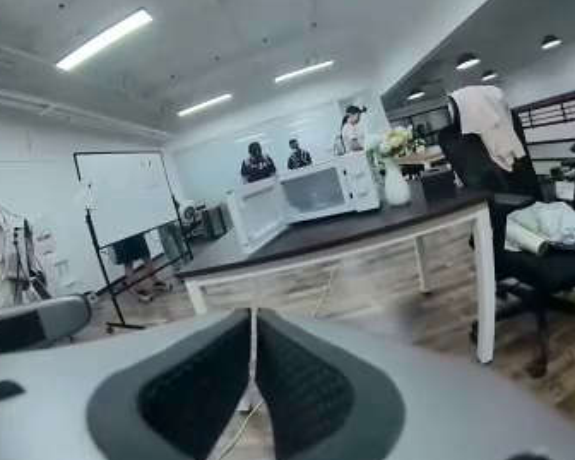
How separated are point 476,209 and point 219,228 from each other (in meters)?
4.914

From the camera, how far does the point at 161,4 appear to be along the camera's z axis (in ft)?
7.974

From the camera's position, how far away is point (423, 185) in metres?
0.989

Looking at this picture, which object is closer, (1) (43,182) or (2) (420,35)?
(1) (43,182)

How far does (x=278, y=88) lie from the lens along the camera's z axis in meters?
5.074

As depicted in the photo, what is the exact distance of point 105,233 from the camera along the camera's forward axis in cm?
208.0

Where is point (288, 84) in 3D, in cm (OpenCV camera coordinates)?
(8.0, -314.9, 506.2)

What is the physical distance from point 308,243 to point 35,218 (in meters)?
3.669

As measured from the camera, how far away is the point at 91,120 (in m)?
3.197

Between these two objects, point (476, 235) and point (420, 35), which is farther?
point (420, 35)

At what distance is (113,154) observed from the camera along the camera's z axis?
219.3 cm

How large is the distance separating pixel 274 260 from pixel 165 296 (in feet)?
8.791

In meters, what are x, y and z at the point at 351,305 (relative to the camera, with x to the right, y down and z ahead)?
(0.463, 0.545, 1.869)

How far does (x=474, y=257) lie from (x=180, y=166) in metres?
5.502

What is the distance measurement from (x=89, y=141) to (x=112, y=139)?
0.549 meters

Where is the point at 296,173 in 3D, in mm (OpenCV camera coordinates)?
(47, -260, 1181)

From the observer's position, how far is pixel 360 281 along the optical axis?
220.8cm

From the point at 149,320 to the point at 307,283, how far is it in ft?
5.467

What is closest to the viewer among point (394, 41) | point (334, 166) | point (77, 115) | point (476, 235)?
point (476, 235)

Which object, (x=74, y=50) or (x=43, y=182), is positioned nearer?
(x=74, y=50)

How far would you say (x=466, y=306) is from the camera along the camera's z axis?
1.416 meters

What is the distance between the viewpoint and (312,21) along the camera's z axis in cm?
417.7

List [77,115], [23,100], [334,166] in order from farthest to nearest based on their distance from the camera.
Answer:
1. [77,115]
2. [23,100]
3. [334,166]
